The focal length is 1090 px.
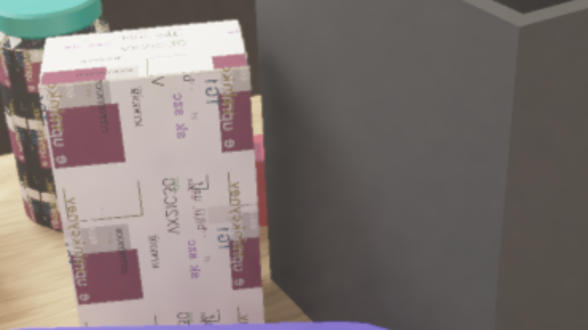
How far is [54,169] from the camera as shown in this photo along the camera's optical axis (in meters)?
0.529

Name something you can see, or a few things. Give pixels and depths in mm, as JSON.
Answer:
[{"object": "box", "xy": [156, 174], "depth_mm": 537}]

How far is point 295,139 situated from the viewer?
22.12 inches

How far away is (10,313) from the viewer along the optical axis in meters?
0.619

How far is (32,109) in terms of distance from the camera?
64.8cm

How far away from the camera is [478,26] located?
0.402 meters

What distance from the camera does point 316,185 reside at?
554 mm

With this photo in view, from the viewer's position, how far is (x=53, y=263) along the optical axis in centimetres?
66.3

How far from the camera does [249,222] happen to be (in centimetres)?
55.7

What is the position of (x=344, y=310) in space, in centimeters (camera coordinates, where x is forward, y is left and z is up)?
(56.2, -2.6, -7.5)
